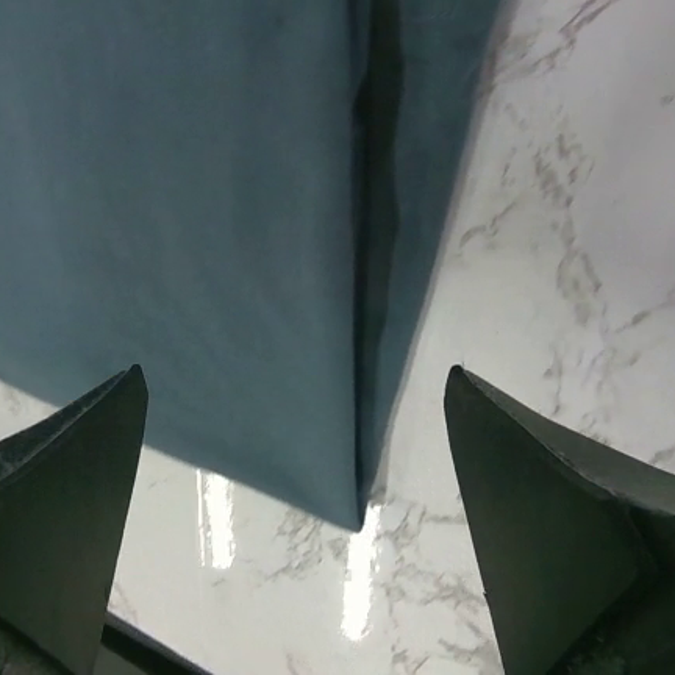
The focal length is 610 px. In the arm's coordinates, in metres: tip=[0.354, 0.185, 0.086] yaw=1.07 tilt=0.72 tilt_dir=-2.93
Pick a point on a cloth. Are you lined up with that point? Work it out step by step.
Cloth: pixel (164, 147)
Going straight down, the gripper lands at: (390, 307)
Offset right in the picture ≈ -0.074 m
Offset up in the picture ≈ 0.050 m
Picture right, in the arm's axes = (cos(yaw), sin(yaw)) = (cos(1.07), sin(1.07)) = (0.480, 0.877)
Picture up, in the arm's axes = (-sin(yaw), cos(yaw)) = (-0.877, 0.480)
Move = offset right × picture right + offset up × picture up = -0.074 × (0.480, 0.877) + 0.050 × (-0.877, 0.480) = (-0.079, -0.041) m
Goal = tip + move = (0.354, 0.185) + (-0.079, -0.041) = (0.275, 0.144) m
Distance to move = √((-0.079)² + (-0.041)²) = 0.089 m
Lined up (within 0.02 m)? 0.089 ≥ 0.02, so no
